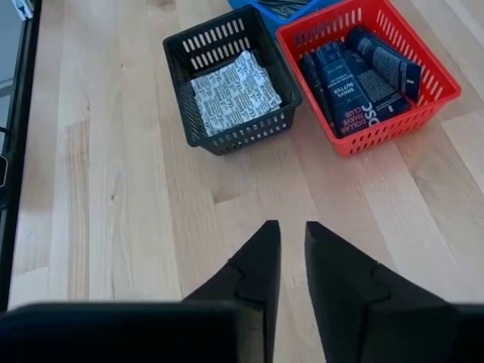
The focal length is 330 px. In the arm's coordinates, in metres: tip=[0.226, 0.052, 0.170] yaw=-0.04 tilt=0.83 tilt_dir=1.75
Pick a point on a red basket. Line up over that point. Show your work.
Red basket: pixel (323, 26)
Going straight down, the gripper lands at: (328, 296)
Offset right in the image: about 0.019 m
Offset up in the image: about 0.262 m
Image right, in the arm's axes = (cos(yaw), sin(yaw)) = (cos(-0.04), sin(-0.04)) = (0.999, -0.040)
Image up, in the arm's axes = (-sin(yaw), cos(yaw)) = (0.040, 0.999)
Move = offset right * image right + offset up * image up = 0.019 * (0.999, -0.040) + 0.262 * (0.040, 0.999) = (0.029, 0.261) m
New position = tip + move = (0.226, 0.052) + (0.029, 0.261) = (0.255, 0.313) m
Length of the move = sqrt(0.029^2 + 0.261^2) = 0.263 m
Lined up already (within 0.02 m)? 0.263 >= 0.02, so no
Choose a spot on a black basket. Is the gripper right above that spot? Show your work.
Black basket: pixel (202, 49)
Going straight down, the gripper lands at: (328, 296)
Offset right in the image: about -0.122 m
Offset up in the image: about 0.274 m
Image right, in the arm's axes = (cos(yaw), sin(yaw)) = (cos(-0.04), sin(-0.04)) = (0.999, -0.040)
Image up, in the arm's axes = (-sin(yaw), cos(yaw)) = (0.040, 0.999)
Move = offset right * image right + offset up * image up = -0.122 * (0.999, -0.040) + 0.274 * (0.040, 0.999) = (-0.111, 0.279) m
New position = tip + move = (0.226, 0.052) + (-0.111, 0.279) = (0.115, 0.331) m
Length of the move = sqrt((-0.111)^2 + 0.279^2) = 0.300 m
Lined up (within 0.02 m)? 0.300 >= 0.02, so no
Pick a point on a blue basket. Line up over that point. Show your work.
Blue basket: pixel (273, 21)
Going straight down, the gripper lands at: (328, 296)
Offset right in the image: about -0.032 m
Offset up in the image: about 0.271 m
Image right, in the arm's axes = (cos(yaw), sin(yaw)) = (cos(-0.04), sin(-0.04)) = (0.999, -0.040)
Image up, in the arm's axes = (-sin(yaw), cos(yaw)) = (0.040, 0.999)
Move = offset right * image right + offset up * image up = -0.032 * (0.999, -0.040) + 0.271 * (0.040, 0.999) = (-0.021, 0.272) m
New position = tip + move = (0.226, 0.052) + (-0.021, 0.272) = (0.205, 0.324) m
Length of the move = sqrt((-0.021)^2 + 0.272^2) = 0.273 m
Lined up already (within 0.02 m)? 0.273 >= 0.02, so no
